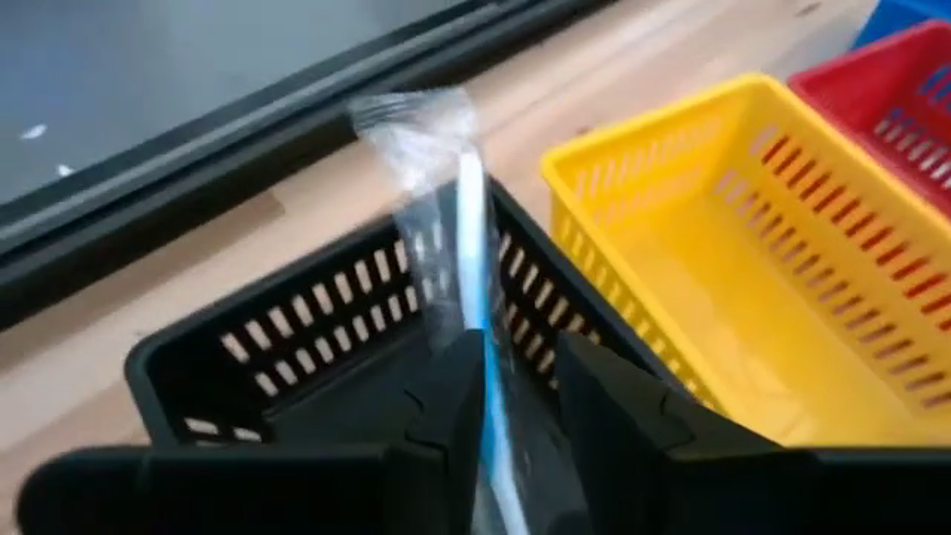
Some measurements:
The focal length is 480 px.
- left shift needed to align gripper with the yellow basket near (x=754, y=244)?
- No
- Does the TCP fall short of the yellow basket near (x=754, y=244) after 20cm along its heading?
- No
